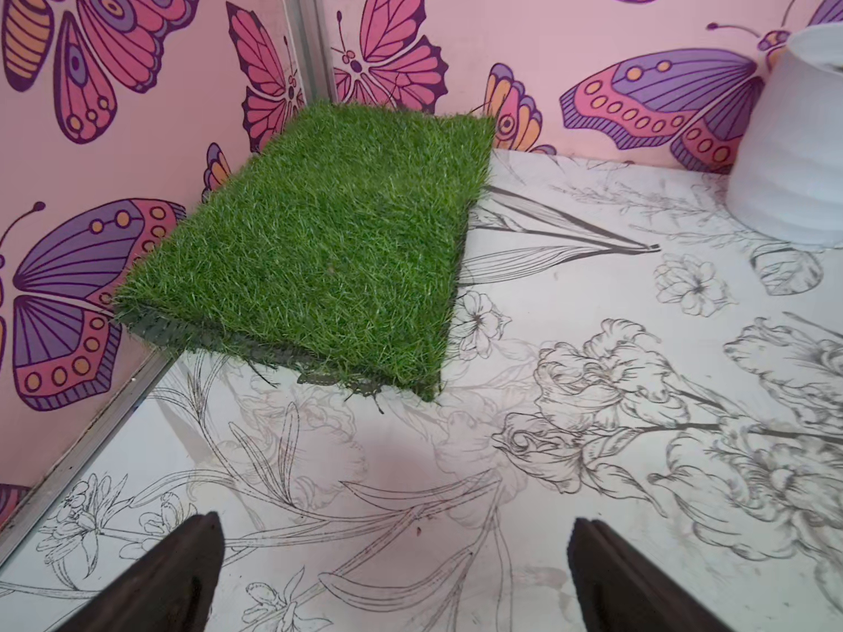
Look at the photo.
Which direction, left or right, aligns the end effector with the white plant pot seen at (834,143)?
Right
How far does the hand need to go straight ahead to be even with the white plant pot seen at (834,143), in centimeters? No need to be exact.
Approx. 21 centimeters
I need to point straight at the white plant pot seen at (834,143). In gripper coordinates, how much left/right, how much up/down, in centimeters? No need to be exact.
29 centimeters right, 8 centimeters up
